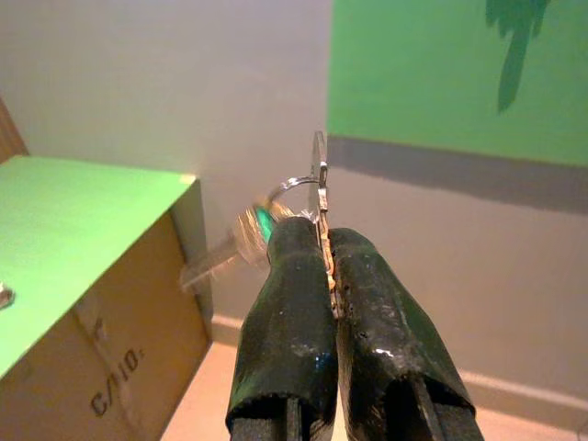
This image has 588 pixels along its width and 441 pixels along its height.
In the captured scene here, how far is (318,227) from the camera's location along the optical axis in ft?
0.305

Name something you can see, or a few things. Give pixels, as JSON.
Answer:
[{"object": "key ring", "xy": [299, 187]}]

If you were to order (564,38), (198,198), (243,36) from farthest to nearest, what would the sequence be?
(198,198) > (243,36) > (564,38)

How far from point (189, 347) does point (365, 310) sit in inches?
36.43

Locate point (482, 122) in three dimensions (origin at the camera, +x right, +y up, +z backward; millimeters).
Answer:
(246, 119, -476)

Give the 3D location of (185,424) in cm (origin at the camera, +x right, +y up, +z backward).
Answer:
(-24.1, -47.6, -84.9)

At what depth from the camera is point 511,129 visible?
1.543ft

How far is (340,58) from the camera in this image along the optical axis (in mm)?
487

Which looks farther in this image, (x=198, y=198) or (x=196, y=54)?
(x=198, y=198)

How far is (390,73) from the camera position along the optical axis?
1.566ft

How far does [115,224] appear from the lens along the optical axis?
1.890ft

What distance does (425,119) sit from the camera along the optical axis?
49.6 centimetres

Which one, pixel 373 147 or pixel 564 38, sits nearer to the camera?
pixel 564 38

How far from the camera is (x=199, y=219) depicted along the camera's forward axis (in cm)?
75.9

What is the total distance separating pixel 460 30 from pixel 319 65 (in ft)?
0.582

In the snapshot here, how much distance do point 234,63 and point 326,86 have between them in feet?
0.465

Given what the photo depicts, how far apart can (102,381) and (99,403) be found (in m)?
0.039

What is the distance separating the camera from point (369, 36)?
46.1 cm
